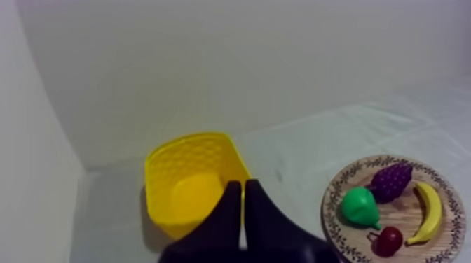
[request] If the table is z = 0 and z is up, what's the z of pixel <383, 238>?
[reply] approx. 40 mm
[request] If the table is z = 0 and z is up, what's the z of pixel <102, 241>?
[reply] approx. 0 mm
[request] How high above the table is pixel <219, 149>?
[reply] approx. 71 mm
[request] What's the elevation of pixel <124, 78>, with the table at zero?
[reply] approx. 240 mm
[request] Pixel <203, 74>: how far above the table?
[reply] approx. 195 mm
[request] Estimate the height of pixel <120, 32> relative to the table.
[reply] approx. 355 mm
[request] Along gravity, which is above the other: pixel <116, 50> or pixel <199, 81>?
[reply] pixel <116, 50>
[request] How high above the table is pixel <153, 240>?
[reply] approx. 0 mm
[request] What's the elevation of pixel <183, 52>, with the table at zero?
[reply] approx. 264 mm
